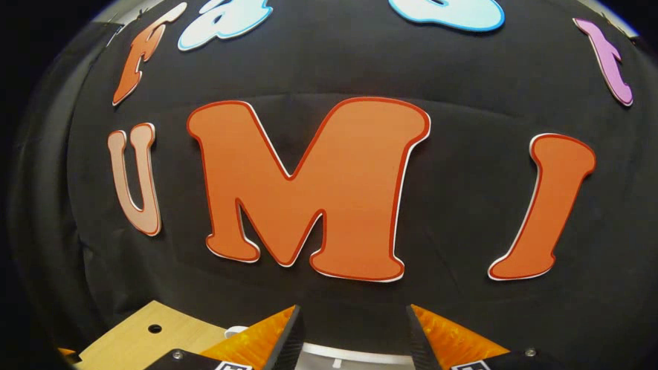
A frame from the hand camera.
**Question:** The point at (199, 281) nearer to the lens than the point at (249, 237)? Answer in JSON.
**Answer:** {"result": false}

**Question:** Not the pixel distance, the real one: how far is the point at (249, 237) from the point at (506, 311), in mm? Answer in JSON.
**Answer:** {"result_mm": 521}

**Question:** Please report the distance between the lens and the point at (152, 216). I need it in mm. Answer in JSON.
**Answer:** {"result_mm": 410}

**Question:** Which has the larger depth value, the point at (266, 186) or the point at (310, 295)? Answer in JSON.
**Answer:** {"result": "point at (310, 295)"}

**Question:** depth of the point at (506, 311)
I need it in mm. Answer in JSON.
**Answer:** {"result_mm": 313}

